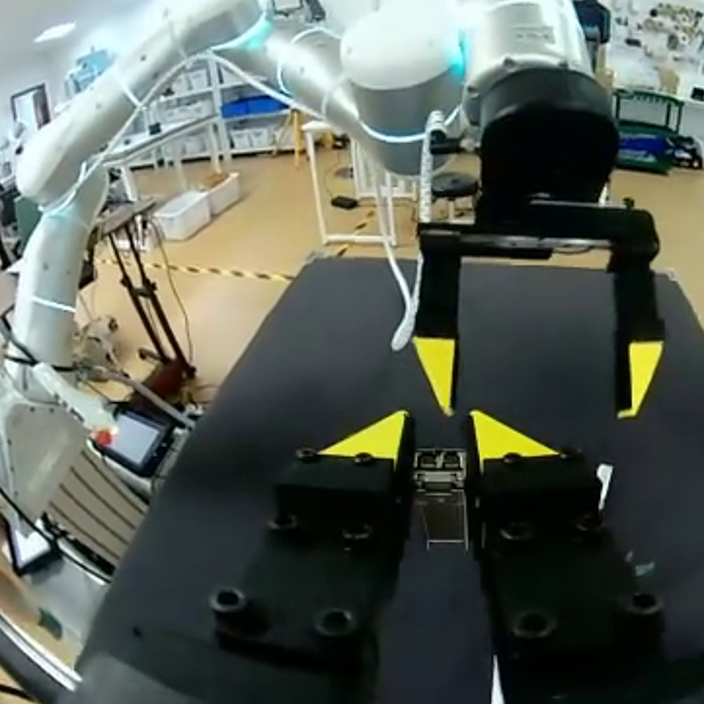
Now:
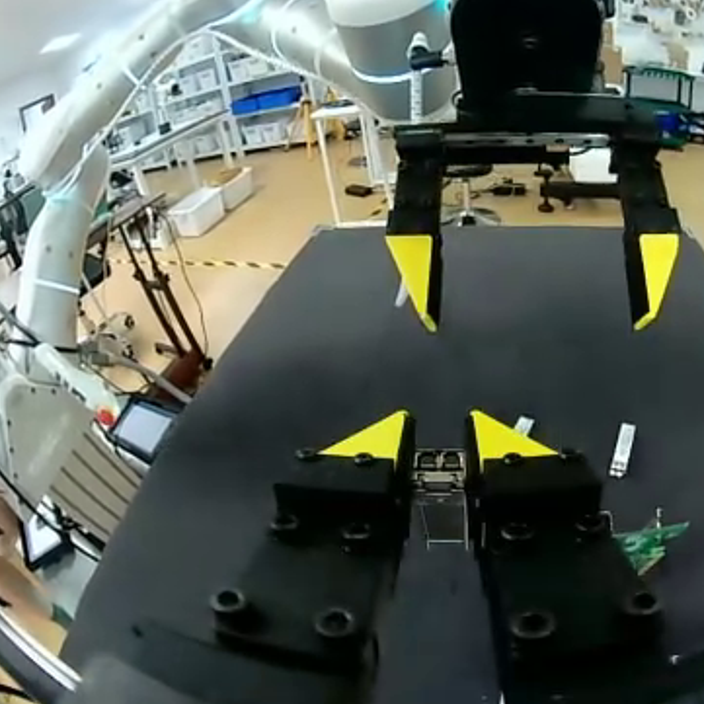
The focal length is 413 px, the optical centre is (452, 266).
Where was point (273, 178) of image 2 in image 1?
[260, 184]
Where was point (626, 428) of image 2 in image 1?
[604, 468]
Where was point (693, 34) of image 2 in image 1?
[684, 59]
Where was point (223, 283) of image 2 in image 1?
[208, 291]
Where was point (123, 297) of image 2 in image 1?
[109, 300]
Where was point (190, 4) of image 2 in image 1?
[194, 28]
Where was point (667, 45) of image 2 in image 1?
[659, 70]
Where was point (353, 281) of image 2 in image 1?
[349, 312]
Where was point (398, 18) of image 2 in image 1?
[415, 84]
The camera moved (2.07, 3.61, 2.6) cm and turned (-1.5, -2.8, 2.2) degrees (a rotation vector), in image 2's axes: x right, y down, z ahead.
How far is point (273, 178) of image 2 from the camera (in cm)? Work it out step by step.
Match in image 1: (260, 184)
Lens distortion: too large to triangulate
Depth ≈ 333.9 cm
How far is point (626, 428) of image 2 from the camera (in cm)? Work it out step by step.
Match in image 1: (604, 468)
Lens distortion: too large to triangulate
Depth ≈ 34.0 cm
